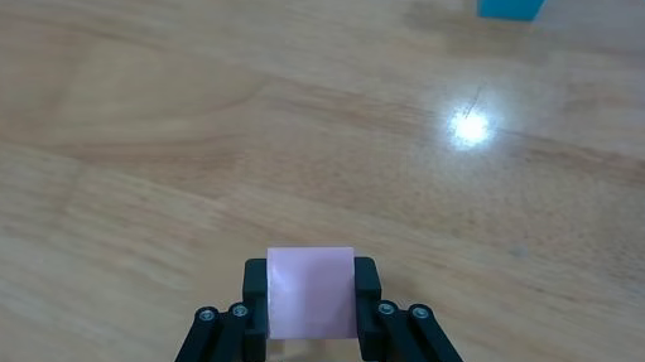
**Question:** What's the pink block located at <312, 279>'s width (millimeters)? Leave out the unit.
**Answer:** 28

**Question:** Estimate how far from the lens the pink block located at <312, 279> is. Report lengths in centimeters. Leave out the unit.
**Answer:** 16.5

